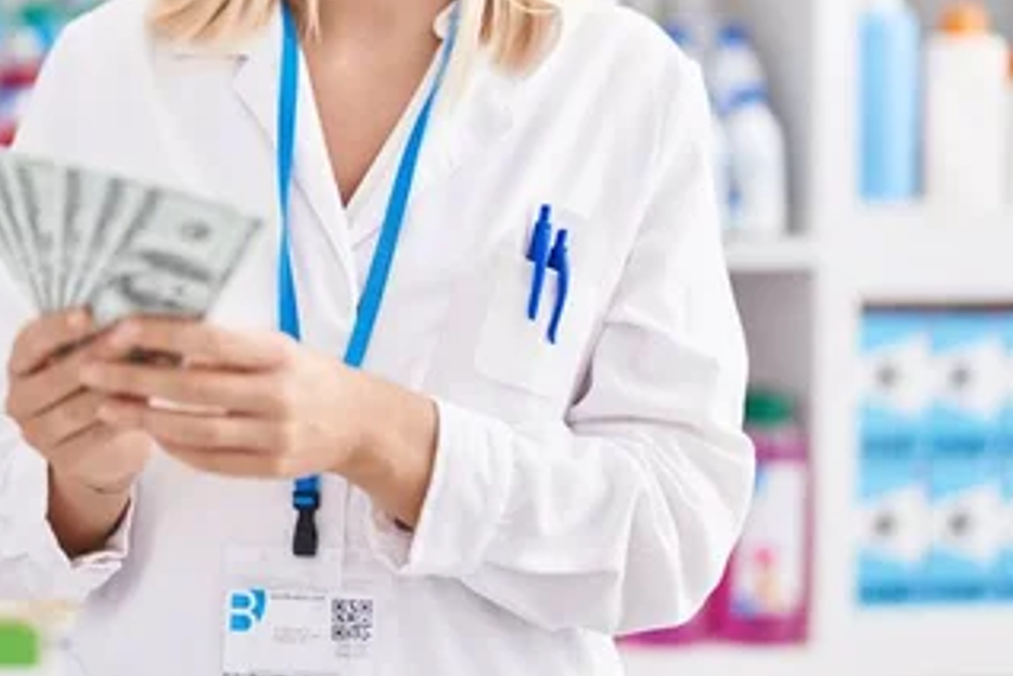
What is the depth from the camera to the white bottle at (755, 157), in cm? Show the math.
Edge pixels: (752, 91), (761, 239)
Actual size across the view ≈ 19.9 cm
Size in pixels = sqrt((761 - 752)^2 + (239 - 91)^2) = 148 px
Focal length ≈ 2250 px
Depth = focal length * actual size / size in pixels = 2250 * 19.9 / 148 = 302.5 cm
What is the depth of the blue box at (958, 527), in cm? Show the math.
Edge pixels: (968, 453), (961, 600)
Actual size across the view ≈ 20.1 cm
Size in pixels = sqrt((968 - 961)^2 + (600 - 453)^2) = 147 px
Depth = focal length * actual size / size in pixels = 2250 * 20.1 / 147 = 307.7 cm
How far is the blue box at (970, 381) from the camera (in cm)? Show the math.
Edge pixels: (970, 311), (963, 452)
Actual size across the view ≈ 19.1 cm
Size in pixels = sqrt((970 - 963)^2 + (452 - 311)^2) = 141 px
Depth = focal length * actual size / size in pixels = 2250 * 19.1 / 141 = 304.8 cm
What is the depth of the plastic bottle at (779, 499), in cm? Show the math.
Edge pixels: (787, 393), (755, 643)
Actual size across the view ≈ 34.0 cm
Size in pixels = sqrt((787 - 755)^2 + (643 - 393)^2) = 252 px
Depth = focal length * actual size / size in pixels = 2250 * 34.0 / 252 = 303.6 cm
